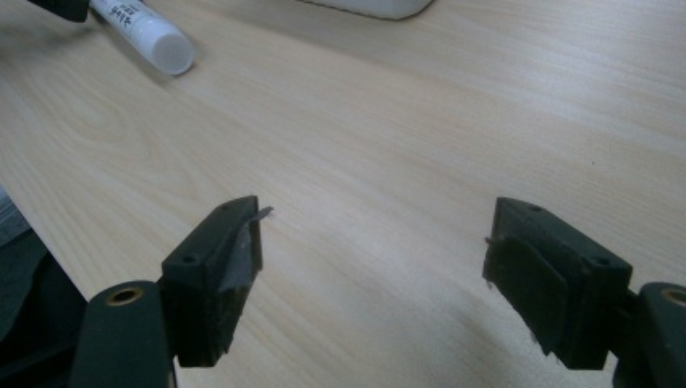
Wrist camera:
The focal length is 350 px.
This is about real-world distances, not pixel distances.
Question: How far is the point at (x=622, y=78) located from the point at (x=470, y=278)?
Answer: Best guess: 131 millimetres.

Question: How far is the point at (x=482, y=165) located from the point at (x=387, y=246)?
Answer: Best guess: 58 millimetres.

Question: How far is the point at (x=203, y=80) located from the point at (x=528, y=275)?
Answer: Best guess: 220 millimetres.

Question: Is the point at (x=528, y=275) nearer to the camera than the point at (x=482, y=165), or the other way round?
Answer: the point at (x=528, y=275)

